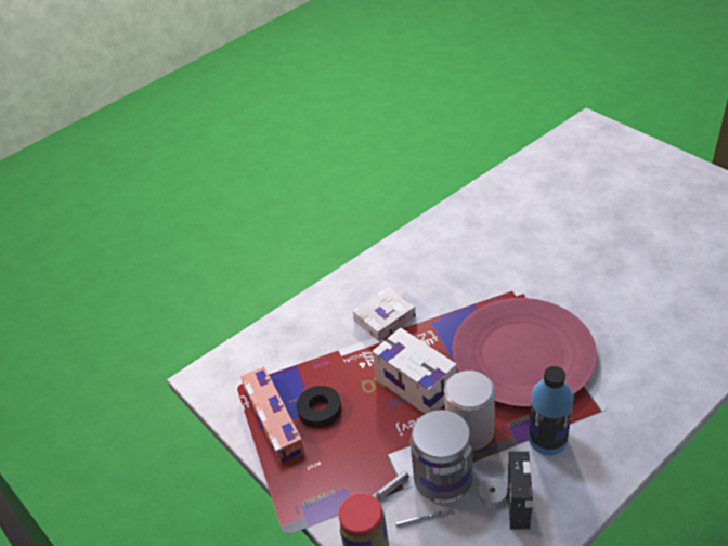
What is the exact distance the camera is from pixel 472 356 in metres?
1.338

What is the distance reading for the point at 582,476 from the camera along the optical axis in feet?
3.824

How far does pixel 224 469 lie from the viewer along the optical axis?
85.04 inches

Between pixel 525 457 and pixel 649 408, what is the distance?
0.867 ft

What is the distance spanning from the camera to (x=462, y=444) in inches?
42.90

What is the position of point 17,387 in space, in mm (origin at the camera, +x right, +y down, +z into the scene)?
(-1036, 343, 2450)

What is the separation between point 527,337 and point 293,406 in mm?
414

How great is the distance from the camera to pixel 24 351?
2556 mm

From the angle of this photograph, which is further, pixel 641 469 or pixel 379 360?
pixel 379 360

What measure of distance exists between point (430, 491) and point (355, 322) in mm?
388

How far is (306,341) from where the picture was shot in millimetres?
1416

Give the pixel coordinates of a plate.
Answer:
(524, 347)

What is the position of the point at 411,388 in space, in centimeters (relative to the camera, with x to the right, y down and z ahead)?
(7.5, 18.2, 126.0)

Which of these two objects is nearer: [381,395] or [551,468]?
[551,468]

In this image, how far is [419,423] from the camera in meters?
1.123

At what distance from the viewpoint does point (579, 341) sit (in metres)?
1.336

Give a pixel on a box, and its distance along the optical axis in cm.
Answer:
(413, 371), 124.9 cm

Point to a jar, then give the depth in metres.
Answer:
(362, 521), 1.024 metres

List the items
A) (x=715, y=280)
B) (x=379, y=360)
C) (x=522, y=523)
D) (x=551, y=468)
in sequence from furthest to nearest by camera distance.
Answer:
(x=715, y=280) > (x=379, y=360) > (x=551, y=468) > (x=522, y=523)

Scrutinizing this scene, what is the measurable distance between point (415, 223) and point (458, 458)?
2.093ft
